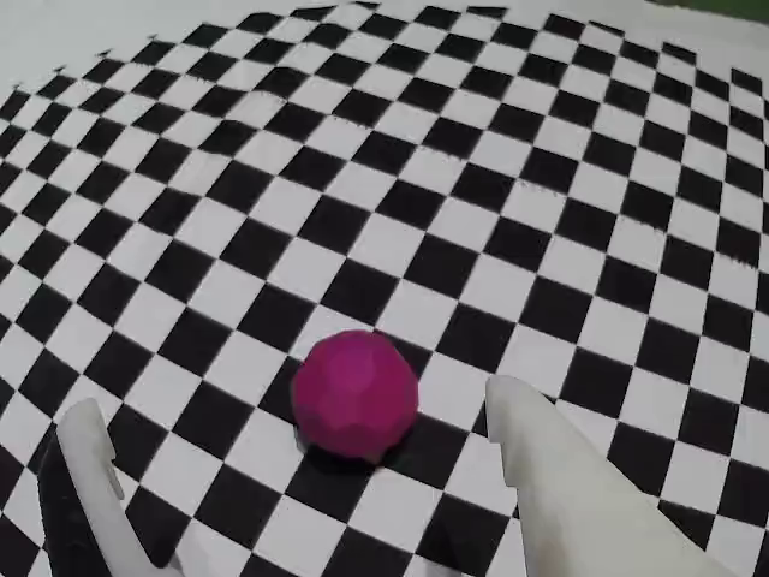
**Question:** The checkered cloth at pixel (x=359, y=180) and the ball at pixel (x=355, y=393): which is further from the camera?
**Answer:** checkered cloth

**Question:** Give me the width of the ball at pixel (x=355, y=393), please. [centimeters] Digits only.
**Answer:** 3.2

